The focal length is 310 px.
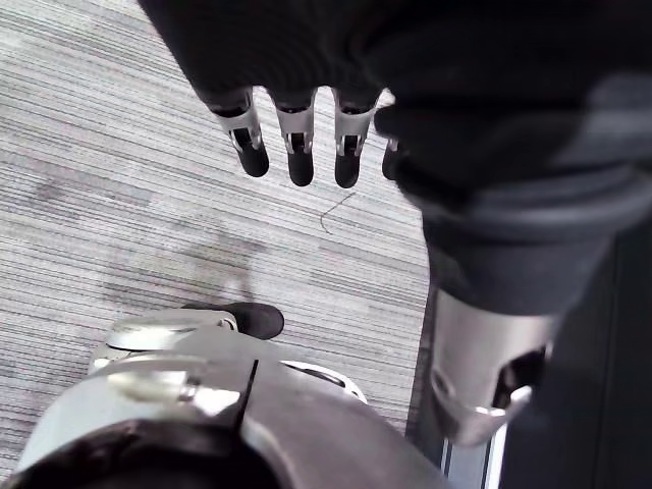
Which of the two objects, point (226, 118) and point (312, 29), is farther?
point (226, 118)

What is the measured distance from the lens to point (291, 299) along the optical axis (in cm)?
57.8

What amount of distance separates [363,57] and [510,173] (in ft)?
0.121

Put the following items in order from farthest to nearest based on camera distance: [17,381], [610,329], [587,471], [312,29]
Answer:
[610,329] → [587,471] → [17,381] → [312,29]

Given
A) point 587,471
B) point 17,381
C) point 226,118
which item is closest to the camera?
point 226,118

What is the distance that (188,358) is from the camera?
0.130m

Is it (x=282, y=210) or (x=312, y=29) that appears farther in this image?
(x=282, y=210)

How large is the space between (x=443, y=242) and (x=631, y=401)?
734 mm

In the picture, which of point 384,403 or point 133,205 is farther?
point 384,403

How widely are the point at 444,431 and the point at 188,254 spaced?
0.529 meters

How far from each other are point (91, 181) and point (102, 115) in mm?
120

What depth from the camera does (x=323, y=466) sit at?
91 millimetres

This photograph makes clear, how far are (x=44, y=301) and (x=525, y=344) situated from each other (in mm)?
639

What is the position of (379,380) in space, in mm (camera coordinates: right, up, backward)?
(87, -248, -602)

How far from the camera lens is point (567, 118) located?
0.048 metres

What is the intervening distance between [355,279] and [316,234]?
118mm

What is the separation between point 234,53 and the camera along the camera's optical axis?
76 millimetres

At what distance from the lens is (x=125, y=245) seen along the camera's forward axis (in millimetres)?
516

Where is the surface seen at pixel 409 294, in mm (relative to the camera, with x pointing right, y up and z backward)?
(155, -86, -644)

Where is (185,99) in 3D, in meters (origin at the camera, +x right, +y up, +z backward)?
(-0.276, 0.286, -0.574)

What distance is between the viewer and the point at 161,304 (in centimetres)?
52.0

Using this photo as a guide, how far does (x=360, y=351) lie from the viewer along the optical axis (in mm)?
600

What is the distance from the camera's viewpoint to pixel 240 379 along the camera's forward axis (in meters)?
0.120
